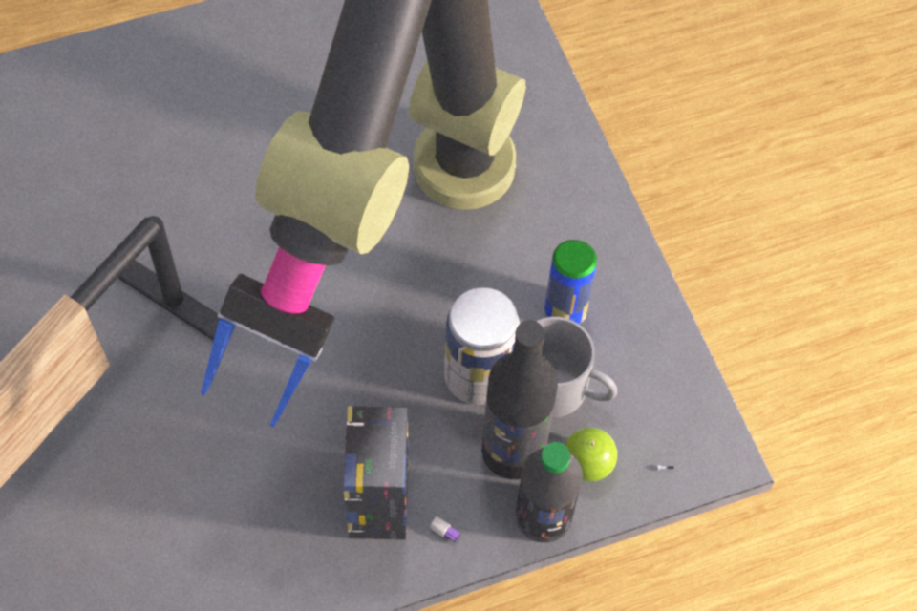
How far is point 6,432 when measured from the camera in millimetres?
1644

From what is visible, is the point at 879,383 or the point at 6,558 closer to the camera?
the point at 6,558

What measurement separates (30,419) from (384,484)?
0.409 meters

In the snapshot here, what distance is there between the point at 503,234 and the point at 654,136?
1296mm

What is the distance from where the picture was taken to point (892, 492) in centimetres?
278.7

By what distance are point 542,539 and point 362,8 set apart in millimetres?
675

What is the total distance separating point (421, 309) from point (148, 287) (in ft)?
1.120

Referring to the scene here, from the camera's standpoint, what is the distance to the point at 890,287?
9.833 ft

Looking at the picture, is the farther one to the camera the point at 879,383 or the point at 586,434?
the point at 879,383

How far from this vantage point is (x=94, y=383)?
5.759ft

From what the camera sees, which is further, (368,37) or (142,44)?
(142,44)

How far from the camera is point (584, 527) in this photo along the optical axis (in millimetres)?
1751

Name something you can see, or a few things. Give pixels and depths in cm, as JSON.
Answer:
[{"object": "plug", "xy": [444, 529], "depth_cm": 173.1}, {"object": "box", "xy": [376, 472], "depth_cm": 160.4}]

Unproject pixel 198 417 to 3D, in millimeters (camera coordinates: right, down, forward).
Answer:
(-312, 135, 1806)

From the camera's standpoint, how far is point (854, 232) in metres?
3.058

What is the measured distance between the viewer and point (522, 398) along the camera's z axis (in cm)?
160.1

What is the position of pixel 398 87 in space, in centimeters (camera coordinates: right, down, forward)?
(-5.6, -20.3, 140.2)

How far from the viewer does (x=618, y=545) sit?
2.724 m
